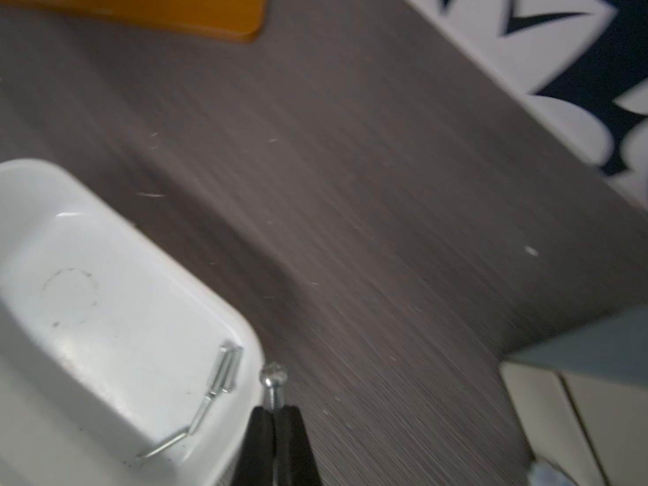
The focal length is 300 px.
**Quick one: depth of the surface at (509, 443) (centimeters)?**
Around 26.9 centimeters

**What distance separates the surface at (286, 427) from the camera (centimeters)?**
Around 7.6 centimeters

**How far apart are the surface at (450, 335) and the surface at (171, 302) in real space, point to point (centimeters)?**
Around 24.4 centimeters

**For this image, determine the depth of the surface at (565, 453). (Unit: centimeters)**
Around 23.2 centimeters

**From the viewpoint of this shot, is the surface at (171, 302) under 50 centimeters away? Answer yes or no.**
Yes

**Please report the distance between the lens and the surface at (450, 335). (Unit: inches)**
Around 10.9 inches

